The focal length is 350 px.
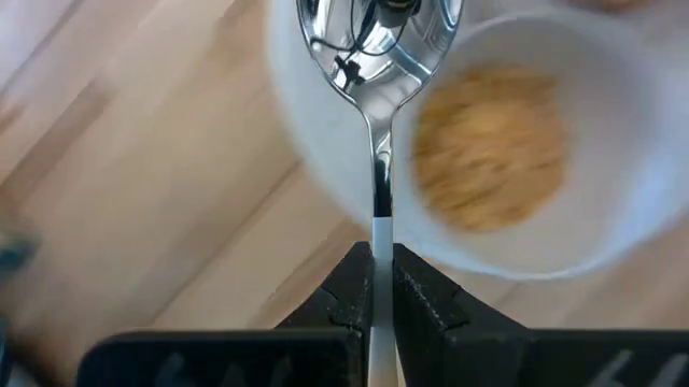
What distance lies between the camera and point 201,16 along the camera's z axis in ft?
0.89

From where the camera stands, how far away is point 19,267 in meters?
0.28

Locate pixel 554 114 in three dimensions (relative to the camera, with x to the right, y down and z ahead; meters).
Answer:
(0.146, -0.058, 0.243)

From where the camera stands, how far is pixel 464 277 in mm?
274

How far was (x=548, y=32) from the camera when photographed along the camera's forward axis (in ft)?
0.66

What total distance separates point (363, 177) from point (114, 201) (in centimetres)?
20.0

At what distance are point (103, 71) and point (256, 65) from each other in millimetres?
122

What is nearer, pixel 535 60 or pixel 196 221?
pixel 535 60

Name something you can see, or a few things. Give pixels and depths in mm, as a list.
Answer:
- metal spoon (379, 65): 94 mm

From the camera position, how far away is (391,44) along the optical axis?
0.09 meters

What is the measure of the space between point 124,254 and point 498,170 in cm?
29.0

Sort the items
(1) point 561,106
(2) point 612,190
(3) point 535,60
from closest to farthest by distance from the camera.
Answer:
(3) point 535,60 → (1) point 561,106 → (2) point 612,190

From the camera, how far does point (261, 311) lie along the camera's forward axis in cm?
27.9

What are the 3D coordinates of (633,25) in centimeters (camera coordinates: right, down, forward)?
(21.6, -13.0, 26.0)

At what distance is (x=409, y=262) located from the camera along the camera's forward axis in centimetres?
8.9

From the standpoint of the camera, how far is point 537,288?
0.894 ft

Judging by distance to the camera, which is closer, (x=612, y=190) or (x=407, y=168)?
(x=407, y=168)

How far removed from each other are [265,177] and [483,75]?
17.3cm
